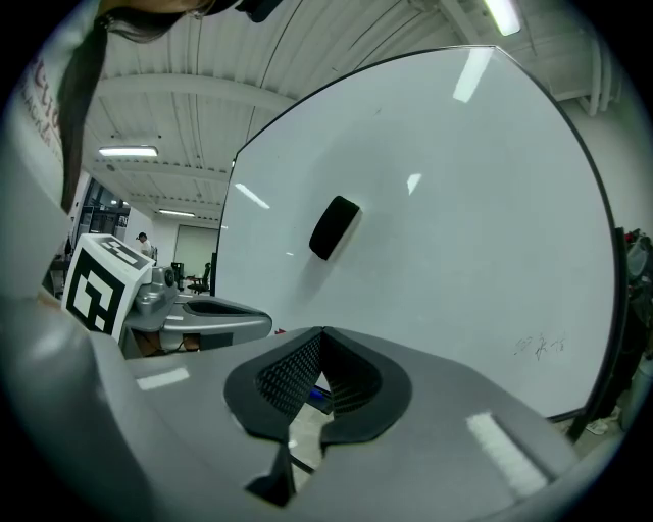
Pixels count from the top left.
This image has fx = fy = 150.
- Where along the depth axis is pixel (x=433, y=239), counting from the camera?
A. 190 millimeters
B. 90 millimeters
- A
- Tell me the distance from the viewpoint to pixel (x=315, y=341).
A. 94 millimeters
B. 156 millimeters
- A
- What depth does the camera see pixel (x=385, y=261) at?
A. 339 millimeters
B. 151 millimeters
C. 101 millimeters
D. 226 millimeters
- D
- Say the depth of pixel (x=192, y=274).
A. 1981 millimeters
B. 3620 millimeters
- B
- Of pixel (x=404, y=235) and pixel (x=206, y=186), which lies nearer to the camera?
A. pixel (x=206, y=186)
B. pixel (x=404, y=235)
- B
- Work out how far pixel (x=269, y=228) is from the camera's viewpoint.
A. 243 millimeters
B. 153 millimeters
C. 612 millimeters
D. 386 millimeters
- D
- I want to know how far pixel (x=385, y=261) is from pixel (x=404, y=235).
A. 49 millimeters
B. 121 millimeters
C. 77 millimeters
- A
